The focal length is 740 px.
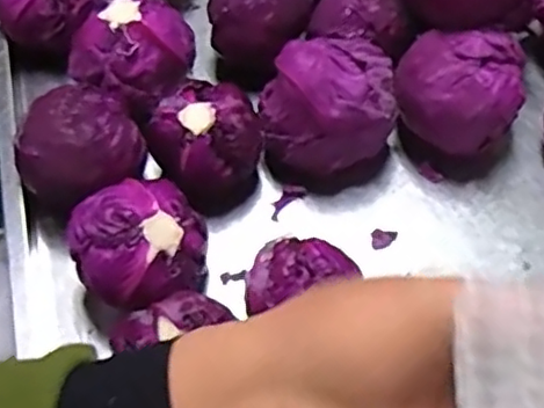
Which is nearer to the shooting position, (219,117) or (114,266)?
(114,266)

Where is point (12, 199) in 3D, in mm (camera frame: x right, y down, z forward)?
(-259, -4, 717)

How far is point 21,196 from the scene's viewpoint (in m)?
0.708

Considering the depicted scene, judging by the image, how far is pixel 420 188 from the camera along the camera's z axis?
2.514ft

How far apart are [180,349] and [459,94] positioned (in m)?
0.483

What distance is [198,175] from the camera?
2.290ft

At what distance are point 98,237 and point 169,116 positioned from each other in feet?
0.470

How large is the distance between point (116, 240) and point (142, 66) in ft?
0.656

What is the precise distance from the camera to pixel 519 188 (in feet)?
2.531

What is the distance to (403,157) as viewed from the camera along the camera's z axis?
78.0 centimetres

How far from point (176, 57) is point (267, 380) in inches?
21.39

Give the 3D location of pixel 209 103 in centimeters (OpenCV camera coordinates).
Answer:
(-6.0, -9.5, 68.7)

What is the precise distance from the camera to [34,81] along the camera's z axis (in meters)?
0.841

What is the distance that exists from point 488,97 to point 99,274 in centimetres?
38.6

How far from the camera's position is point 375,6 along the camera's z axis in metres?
0.753

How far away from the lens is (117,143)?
66.7 centimetres

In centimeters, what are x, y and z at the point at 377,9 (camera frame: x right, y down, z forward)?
(10.6, -19.9, 75.4)

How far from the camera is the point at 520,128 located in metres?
0.802

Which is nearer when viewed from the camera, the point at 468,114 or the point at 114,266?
the point at 114,266

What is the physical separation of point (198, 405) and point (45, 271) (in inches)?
18.32
